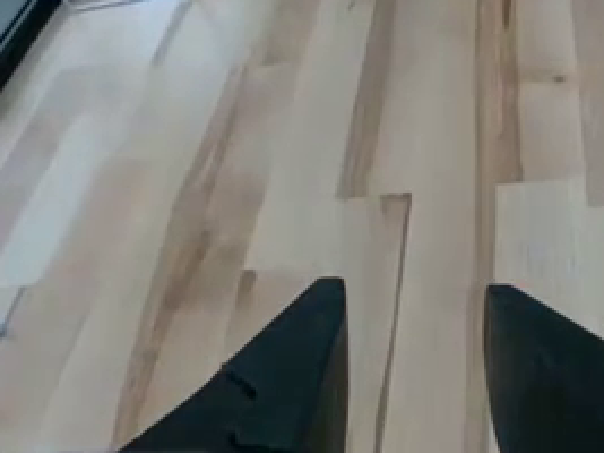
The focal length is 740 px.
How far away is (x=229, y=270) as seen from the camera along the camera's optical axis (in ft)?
1.301

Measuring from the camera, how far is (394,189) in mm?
392

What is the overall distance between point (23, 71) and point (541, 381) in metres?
0.616

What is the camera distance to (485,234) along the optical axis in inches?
13.86

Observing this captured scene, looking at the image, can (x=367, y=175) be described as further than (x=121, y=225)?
No

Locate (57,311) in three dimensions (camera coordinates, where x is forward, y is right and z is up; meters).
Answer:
(0.424, -0.136, -0.047)

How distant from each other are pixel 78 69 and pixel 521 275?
411 mm

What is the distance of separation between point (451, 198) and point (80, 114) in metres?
0.305

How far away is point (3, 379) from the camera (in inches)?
15.97

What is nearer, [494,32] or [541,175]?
[541,175]

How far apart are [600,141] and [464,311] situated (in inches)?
4.62

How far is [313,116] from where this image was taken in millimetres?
455

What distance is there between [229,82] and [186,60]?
0.185 ft

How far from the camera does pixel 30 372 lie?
1.316ft

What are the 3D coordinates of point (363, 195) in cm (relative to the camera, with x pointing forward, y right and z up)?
(39.8, 3.4, 1.7)

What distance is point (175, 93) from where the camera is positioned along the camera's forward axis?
0.523 m

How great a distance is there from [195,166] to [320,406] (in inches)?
15.72

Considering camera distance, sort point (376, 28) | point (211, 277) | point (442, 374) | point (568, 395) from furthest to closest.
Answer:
point (376, 28), point (211, 277), point (442, 374), point (568, 395)

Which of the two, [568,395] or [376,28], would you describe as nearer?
[568,395]

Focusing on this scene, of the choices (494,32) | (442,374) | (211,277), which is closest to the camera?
(442,374)

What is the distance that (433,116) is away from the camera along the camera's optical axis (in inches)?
16.45

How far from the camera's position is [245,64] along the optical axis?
51.6 centimetres

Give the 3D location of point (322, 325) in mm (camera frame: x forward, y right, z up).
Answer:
(90, 3, -12)
